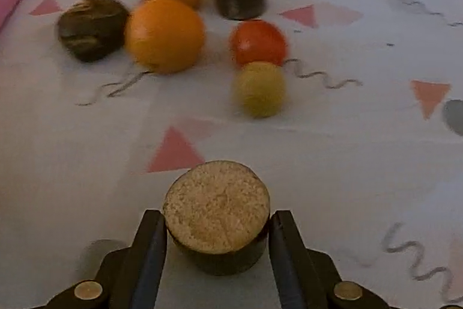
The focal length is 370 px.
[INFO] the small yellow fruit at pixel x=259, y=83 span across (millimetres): 23
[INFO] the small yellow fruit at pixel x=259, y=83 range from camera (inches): 6
